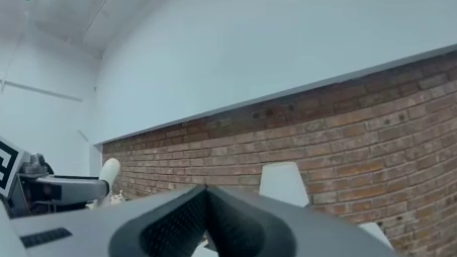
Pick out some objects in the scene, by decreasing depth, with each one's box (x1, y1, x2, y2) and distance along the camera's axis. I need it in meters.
1. white chair: [259, 162, 309, 206]; 0.524 m
2. white chair: [90, 158, 124, 208]; 0.197 m

